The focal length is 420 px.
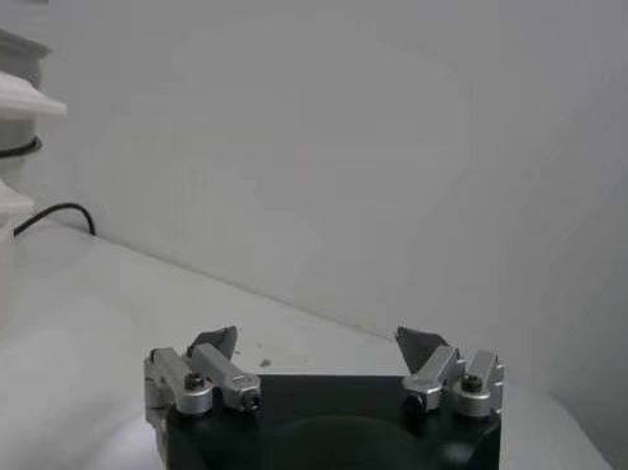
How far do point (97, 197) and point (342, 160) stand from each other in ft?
1.114

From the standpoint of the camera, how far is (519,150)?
45.4cm

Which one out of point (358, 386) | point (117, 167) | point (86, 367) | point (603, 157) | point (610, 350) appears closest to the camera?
point (358, 386)

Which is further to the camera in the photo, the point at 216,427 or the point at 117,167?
the point at 117,167

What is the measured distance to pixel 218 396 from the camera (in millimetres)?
151

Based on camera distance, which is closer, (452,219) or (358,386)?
(358,386)

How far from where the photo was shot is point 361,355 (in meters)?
0.476

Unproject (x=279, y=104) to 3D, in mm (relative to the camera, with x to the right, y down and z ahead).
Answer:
(-41, -156, 499)

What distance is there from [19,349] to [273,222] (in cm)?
29.4

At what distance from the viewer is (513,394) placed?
48.8 cm

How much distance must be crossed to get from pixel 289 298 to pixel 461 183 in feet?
0.822

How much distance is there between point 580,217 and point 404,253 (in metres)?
0.188

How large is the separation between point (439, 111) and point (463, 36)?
0.079m

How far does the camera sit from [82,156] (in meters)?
0.558

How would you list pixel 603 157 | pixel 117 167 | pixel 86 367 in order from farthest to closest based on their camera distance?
pixel 117 167
pixel 603 157
pixel 86 367

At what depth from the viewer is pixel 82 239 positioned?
0.552 meters

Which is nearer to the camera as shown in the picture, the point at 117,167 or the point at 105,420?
the point at 105,420

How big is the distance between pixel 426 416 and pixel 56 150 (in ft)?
1.988

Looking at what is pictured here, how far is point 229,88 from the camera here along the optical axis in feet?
1.669

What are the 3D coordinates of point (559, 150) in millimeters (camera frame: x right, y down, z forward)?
(258, -89, 447)

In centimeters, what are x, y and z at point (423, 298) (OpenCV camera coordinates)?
(13.2, 7.6, 50.7)

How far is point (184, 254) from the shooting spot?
55.6cm

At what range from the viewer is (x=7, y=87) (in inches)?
8.32
